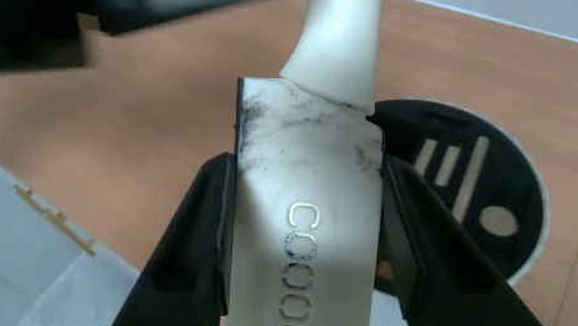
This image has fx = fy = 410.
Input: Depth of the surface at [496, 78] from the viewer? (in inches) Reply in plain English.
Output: The depth of the surface at [496, 78] is 24.4 inches.
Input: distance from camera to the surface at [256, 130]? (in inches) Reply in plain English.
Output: The surface at [256, 130] lies at roughly 4.7 inches from the camera.
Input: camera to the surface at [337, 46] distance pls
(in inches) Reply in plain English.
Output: Seen from the camera, the surface at [337, 46] lies at a depth of 4.6 inches.
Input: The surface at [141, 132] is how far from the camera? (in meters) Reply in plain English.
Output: Looking through the camera, the surface at [141, 132] is about 0.611 meters away.
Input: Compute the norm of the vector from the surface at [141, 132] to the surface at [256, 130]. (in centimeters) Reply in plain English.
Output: distance from the surface at [141, 132] to the surface at [256, 130] is roughly 53.7 centimeters
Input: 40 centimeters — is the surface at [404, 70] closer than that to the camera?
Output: No.
